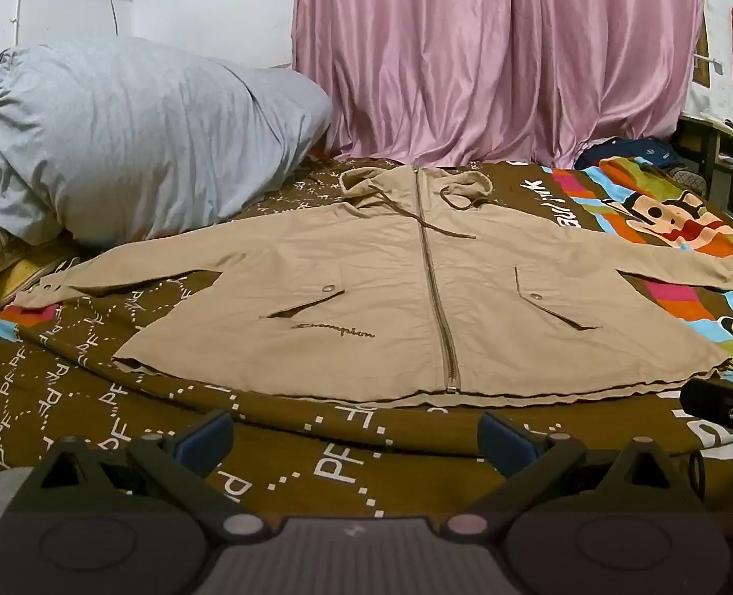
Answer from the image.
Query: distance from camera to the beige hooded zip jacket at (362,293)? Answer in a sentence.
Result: I'd estimate 45.0 cm.
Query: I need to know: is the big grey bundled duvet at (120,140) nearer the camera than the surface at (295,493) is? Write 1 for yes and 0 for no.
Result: 0
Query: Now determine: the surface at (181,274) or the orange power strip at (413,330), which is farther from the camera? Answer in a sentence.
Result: I can't see the orange power strip here.
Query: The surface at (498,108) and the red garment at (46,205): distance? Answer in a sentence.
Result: I can't answer that: there isn't a red garment in the photo.
